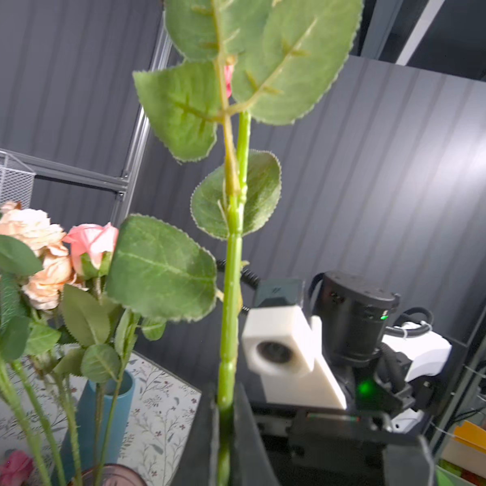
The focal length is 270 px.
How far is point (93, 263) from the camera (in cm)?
28.9
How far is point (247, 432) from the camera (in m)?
0.071
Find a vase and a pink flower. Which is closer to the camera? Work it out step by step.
Vase: pixel (87, 403), depth ≈ 38.8 cm
Pink flower: pixel (89, 238), depth ≈ 28.6 cm
Depths: 28.6 < 38.8
Closer: pink flower
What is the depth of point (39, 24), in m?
0.506
